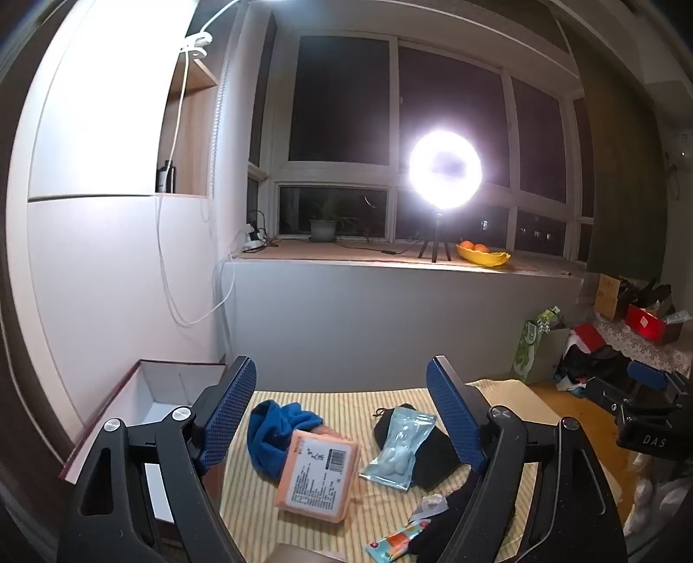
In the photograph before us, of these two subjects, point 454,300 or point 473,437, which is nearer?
point 473,437

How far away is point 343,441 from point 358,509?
10.2 cm

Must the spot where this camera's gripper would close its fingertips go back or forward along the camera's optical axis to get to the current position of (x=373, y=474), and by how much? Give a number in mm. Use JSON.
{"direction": "forward", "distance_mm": 176}

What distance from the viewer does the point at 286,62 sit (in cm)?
114.2

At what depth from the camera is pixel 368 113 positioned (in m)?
1.284

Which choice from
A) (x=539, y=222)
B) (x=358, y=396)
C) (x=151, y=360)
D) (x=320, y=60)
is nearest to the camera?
(x=151, y=360)

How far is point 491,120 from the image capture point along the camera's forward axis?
1298 millimetres

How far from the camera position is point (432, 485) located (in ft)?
0.896

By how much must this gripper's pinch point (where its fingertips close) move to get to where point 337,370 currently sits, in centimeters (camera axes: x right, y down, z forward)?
(-1.3, 24.0, 73.0)

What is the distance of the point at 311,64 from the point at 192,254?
1.388 metres

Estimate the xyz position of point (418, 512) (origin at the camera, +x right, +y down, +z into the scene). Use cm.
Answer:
(9.2, 26.8, 22.5)

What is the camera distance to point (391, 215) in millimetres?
1441

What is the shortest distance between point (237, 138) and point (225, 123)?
4.92 inches

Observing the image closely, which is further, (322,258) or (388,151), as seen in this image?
(388,151)

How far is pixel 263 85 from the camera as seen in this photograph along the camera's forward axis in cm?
109.9

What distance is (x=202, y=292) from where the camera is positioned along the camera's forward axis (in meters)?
0.661

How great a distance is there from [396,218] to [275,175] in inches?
28.15

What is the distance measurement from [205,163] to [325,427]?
740mm

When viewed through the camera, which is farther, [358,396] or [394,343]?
[394,343]

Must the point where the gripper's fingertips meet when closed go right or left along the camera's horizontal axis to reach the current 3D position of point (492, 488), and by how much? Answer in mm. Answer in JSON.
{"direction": "right", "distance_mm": 40}

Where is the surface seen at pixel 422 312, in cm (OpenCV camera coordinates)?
(25.8, 8.0, 82.0)

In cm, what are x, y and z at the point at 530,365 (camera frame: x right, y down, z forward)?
(71.9, 29.6, 80.0)

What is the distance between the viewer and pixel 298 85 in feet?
3.985

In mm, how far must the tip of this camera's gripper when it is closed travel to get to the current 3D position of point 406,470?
287

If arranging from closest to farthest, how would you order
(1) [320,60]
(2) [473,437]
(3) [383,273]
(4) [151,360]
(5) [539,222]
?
1. (2) [473,437]
2. (4) [151,360]
3. (3) [383,273]
4. (1) [320,60]
5. (5) [539,222]

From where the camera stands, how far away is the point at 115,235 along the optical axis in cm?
31.2

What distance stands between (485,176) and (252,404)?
1702 millimetres
